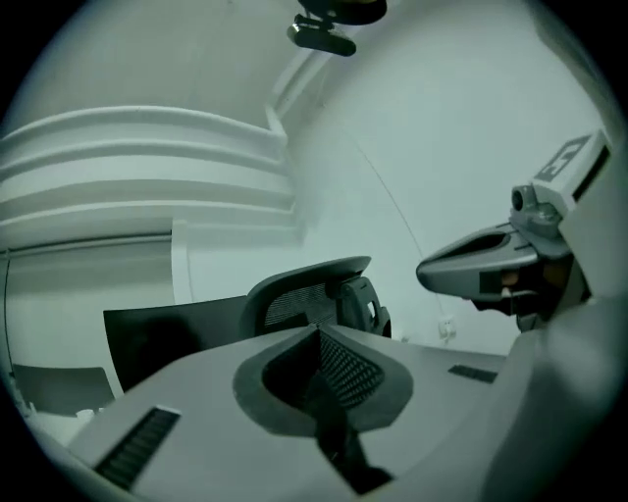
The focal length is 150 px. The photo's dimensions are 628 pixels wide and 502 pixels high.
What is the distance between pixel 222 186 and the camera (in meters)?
0.94

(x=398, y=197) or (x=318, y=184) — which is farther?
(x=318, y=184)

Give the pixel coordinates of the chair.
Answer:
(315, 293)

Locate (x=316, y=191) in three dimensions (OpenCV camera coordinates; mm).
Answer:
(3, -554, 1326)

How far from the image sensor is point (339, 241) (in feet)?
3.87

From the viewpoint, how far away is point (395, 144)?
0.81 meters

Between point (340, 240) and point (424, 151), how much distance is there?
2.826ft

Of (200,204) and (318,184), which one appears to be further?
(318,184)

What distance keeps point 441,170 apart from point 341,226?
0.78 meters

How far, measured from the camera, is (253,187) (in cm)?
111.4

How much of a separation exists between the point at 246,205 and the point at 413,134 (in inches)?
54.39

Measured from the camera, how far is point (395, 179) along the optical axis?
0.85 meters

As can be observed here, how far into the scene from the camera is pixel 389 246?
2.992ft

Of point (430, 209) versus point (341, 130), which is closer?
point (430, 209)

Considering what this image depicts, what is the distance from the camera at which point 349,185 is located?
1.09 meters

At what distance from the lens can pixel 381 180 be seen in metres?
0.92

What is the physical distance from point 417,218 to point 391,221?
16.8cm

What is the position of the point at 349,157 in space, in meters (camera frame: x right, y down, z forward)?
(0.273, -0.760, 1.070)
